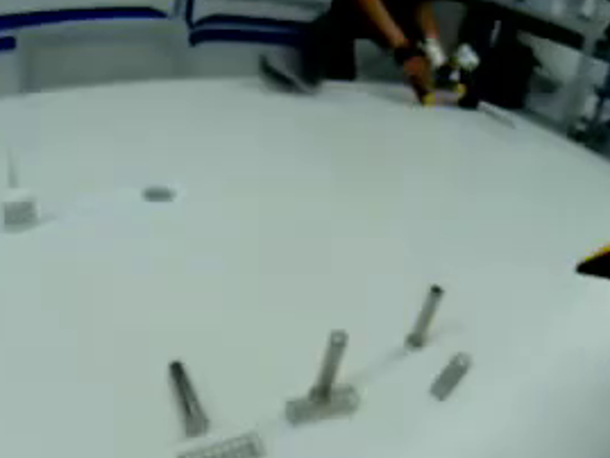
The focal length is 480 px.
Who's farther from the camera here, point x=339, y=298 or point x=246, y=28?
Point x=246, y=28
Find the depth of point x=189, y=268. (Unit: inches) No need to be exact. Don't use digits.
Seventeen inches
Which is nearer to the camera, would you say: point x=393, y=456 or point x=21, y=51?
Point x=393, y=456
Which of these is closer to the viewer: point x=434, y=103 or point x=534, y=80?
Point x=434, y=103
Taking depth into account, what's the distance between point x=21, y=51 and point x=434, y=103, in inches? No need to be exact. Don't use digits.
Forty-seven inches
